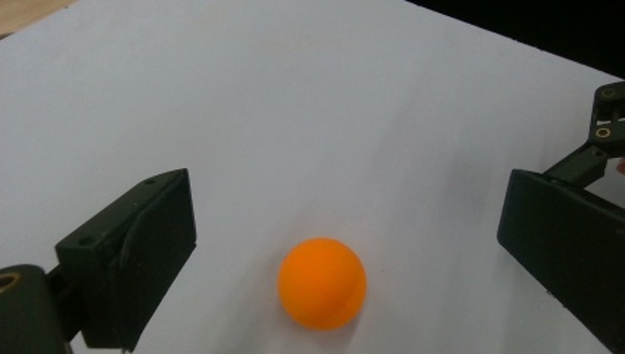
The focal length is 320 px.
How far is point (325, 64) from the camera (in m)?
0.257
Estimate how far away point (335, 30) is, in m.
0.284
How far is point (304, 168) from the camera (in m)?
0.202
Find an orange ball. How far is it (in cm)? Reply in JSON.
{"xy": [322, 276], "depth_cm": 12.9}
